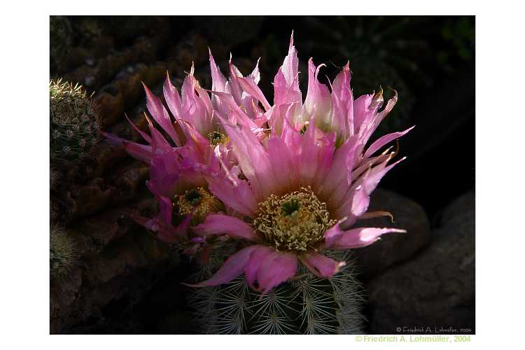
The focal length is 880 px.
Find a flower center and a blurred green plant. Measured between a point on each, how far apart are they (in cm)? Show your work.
Flower center: pixel (293, 220), depth ≈ 38.8 cm
Blurred green plant: pixel (71, 122), depth ≈ 41.8 cm
Offset in the image plane ≈ 11.3 cm
Depth offset = 41.8 - 38.8 = 3.0 cm
Straight-line distance = √(offset in the image plane² + depth offset²) = √(11.3² + 3.0²) = 11.7 cm
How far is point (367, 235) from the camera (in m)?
0.362
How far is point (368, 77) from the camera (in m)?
0.593
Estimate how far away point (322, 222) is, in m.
0.393
